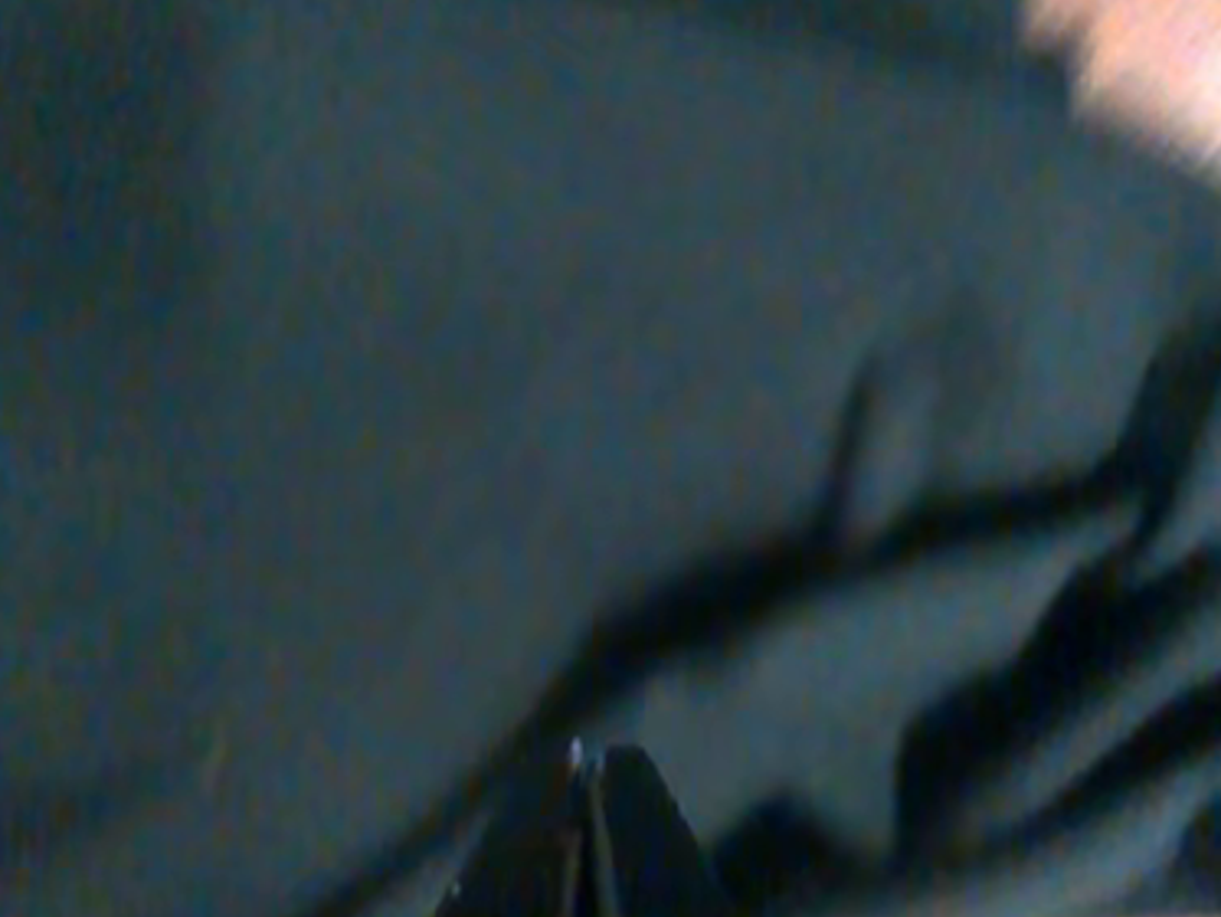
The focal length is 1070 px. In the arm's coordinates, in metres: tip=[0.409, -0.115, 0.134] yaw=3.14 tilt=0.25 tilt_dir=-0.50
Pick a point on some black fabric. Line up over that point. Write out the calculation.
Black fabric: pixel (348, 348)
Going straight down, the gripper lands at: (731, 372)
Gap right in the picture ~ -0.088 m
Gap up in the picture ~ 0.001 m
Picture right, in the arm's axes = (cos(yaw), sin(yaw)) = (cos(3.14), sin(3.14)) = (-1.000, 0.002)
Picture up, in the arm's axes = (-sin(yaw), cos(yaw)) = (-0.002, -1.000)
Move = gap right * picture right + gap up * picture up = -0.088 * (-1.000, 0.002) + 0.001 * (-0.002, -1.000) = (0.088, -0.001) m
Target = tip + move = (0.409, -0.115) + (0.088, -0.001) = (0.497, -0.116) m
Length of the move = sqrt(0.088**2 + (-0.001)**2) = 0.088 m
Lined up to begin with (within 0.02 m)? 0.088 >= 0.02, so no
